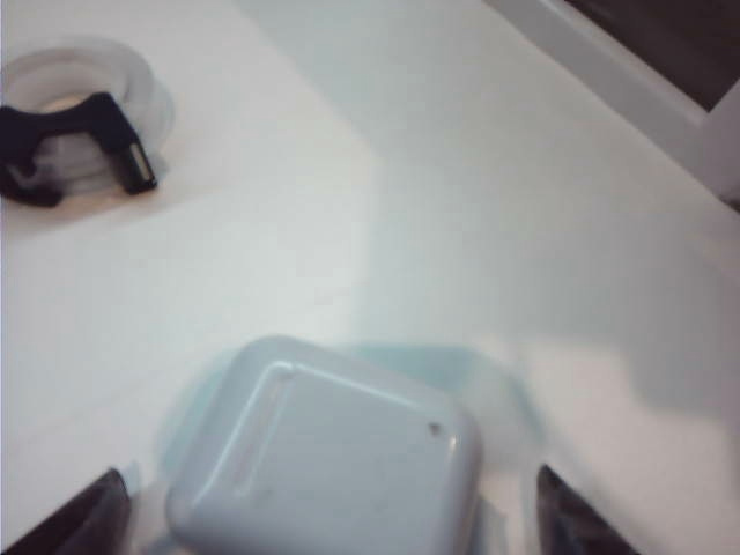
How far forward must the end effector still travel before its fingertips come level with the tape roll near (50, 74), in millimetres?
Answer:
90
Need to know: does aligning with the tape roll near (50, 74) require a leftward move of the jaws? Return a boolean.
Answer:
true
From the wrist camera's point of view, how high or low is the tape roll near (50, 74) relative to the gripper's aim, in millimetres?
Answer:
58 up
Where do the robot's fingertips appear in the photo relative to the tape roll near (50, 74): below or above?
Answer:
below
